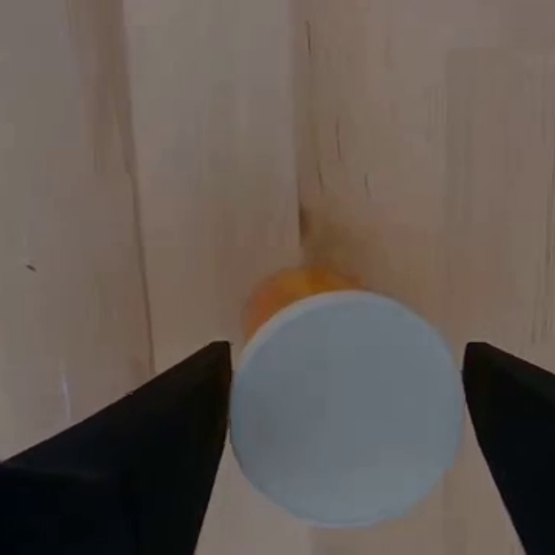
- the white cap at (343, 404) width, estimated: 4.4 centimeters
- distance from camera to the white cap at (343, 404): 9.3 centimeters
